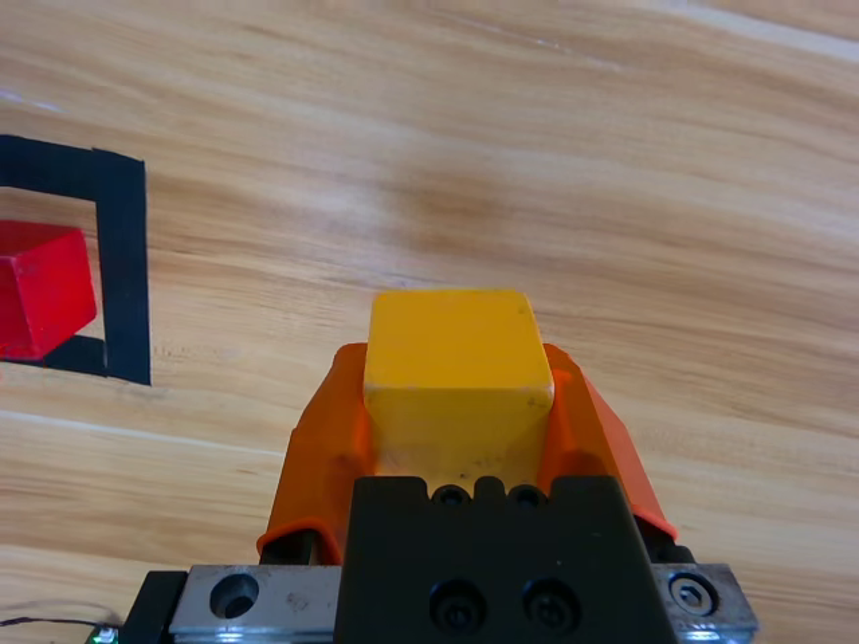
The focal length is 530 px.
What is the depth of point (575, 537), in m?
0.07
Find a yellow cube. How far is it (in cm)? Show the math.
Pixel: (455, 372)
Edge pixels: (364, 392), (554, 388)
Apparent size = sqrt((554 - 364)^2 + (392 - 388)^2) = 190 px
True size: about 4.3 cm
Distance from the camera = focal length * true size / apparent size = 530 * 4.3 / 190 = 12.0 cm
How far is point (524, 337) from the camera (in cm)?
13.0
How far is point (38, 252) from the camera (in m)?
0.19
